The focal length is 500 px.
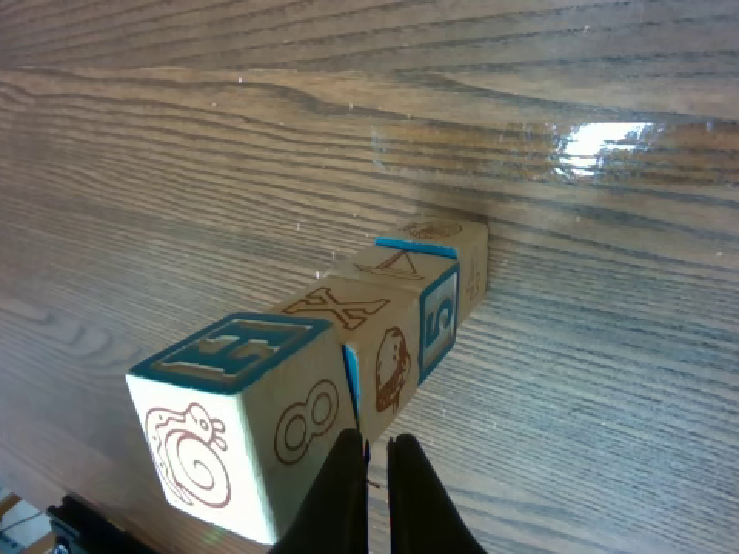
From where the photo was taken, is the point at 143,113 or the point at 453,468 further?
the point at 143,113

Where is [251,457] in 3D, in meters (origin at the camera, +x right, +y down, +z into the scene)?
(-0.019, 0.030, 0.083)

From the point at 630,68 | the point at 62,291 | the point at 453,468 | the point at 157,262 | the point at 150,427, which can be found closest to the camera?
the point at 150,427

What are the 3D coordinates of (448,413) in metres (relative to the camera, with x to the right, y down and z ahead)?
(0.034, 0.058, 0.212)

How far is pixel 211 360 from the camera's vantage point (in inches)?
3.58

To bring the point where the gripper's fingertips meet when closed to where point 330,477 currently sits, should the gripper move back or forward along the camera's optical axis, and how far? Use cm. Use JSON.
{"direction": "back", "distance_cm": 2.1}

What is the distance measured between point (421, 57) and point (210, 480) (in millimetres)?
142

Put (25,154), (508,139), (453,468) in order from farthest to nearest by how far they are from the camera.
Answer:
1. (25,154)
2. (453,468)
3. (508,139)

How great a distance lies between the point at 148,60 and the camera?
23.2 centimetres

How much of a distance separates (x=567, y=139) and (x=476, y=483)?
0.15 meters

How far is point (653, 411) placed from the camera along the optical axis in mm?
167

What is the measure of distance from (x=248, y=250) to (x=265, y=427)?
0.17 meters

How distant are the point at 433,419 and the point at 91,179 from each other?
0.751ft

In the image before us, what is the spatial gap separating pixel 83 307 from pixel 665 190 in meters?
0.34

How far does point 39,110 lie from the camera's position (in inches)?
11.39

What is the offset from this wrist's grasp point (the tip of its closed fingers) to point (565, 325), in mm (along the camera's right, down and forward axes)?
(65, -17, 78)

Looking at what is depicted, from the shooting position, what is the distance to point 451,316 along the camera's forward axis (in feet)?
0.50

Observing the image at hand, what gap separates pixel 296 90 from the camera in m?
0.20

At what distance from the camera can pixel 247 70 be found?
20.5 cm

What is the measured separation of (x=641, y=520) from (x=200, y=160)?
0.24 meters

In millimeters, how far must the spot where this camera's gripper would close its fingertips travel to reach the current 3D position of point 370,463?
164

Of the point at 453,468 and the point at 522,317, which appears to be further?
the point at 453,468

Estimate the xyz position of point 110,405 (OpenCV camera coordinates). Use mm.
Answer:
(-188, 94, 370)

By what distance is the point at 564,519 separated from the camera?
200mm

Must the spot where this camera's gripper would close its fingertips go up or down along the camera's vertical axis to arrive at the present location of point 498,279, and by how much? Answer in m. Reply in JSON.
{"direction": "up", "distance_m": 0.034}

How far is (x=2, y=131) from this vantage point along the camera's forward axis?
317 millimetres

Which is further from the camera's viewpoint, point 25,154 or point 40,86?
point 25,154
